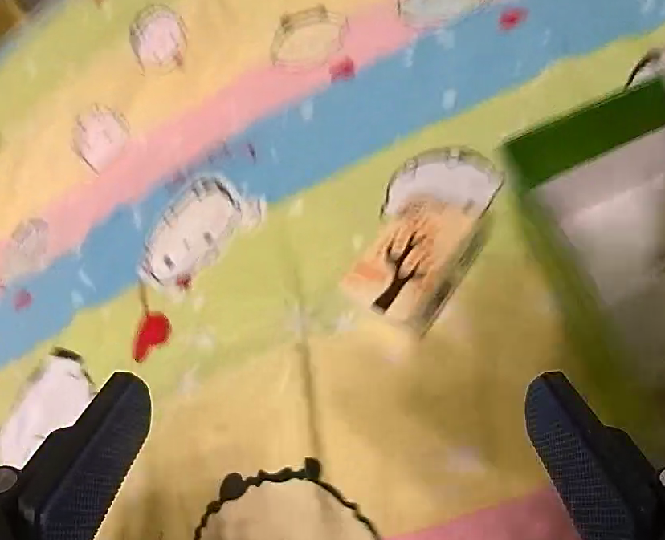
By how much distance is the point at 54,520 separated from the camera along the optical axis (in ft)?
0.21

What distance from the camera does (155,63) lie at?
0.52 metres

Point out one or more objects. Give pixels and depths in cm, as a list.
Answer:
- striped cartoon quilt (262,74): 49.1 cm
- green box (577,147): 20.8 cm

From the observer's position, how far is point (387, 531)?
0.21 metres

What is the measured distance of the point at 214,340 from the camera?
1.068 feet

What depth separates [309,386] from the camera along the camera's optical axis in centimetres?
27.3

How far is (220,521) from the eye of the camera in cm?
25.0

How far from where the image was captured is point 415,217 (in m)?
0.27

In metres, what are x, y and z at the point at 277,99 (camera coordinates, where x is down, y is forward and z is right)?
(-0.161, 0.451, -0.053)

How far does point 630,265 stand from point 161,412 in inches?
11.72

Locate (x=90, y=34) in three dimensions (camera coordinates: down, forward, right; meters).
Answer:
(-0.282, 0.505, -0.298)

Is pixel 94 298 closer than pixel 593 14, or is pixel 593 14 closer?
pixel 593 14

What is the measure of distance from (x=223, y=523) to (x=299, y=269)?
167 millimetres

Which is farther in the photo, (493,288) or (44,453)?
(493,288)

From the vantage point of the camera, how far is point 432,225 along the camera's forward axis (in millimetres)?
262

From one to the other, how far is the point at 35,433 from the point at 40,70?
444mm

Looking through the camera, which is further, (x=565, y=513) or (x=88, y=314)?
(x=88, y=314)
